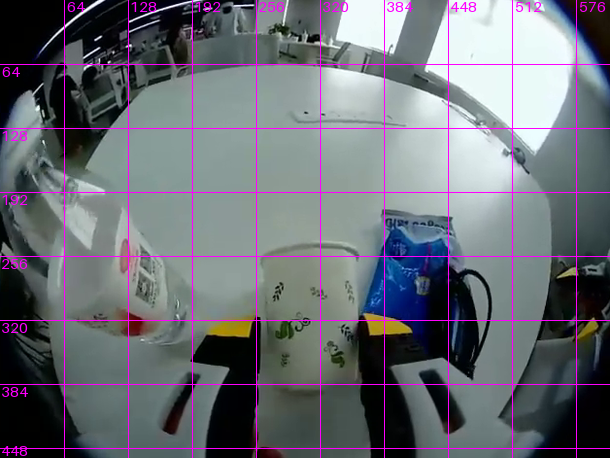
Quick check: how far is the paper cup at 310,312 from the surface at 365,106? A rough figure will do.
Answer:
52 cm.
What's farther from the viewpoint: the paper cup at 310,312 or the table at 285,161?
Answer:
The table.
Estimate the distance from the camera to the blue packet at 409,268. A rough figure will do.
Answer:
17 cm.
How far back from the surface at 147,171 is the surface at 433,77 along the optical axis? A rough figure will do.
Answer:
147 cm.
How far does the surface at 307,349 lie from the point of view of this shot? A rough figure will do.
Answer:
9 cm.
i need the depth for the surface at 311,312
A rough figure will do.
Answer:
9 cm.
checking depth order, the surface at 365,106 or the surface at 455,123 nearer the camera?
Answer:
The surface at 365,106.
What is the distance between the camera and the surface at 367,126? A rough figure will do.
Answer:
37 cm.
